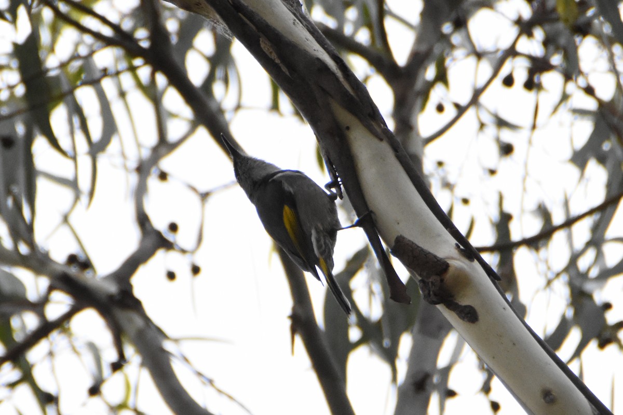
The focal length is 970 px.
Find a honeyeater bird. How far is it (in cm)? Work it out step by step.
Location: (293, 214)
Edge pixels: (223, 134), (350, 311)
Apparent span = √((350 − 223)² + (311 − 134)²) = 218 px
True span ≈ 14.5 cm
Depth = focal length × true span / apparent span = 970 × 14.5 / 218 = 64.5 cm
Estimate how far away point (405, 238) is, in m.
0.395
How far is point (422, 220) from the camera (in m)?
0.401
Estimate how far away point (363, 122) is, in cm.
41.6
